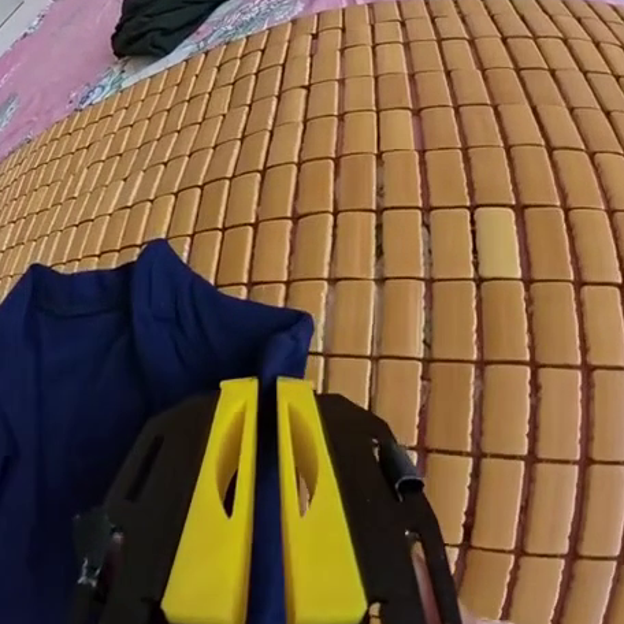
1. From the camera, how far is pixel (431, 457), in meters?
0.151 m
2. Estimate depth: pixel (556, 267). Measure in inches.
6.4 in
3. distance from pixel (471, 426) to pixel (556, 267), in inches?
3.3 in
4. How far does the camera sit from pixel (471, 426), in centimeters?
15.0 cm
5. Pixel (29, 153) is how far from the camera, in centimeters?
42.1 cm
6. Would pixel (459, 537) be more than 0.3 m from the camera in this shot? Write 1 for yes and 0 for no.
0
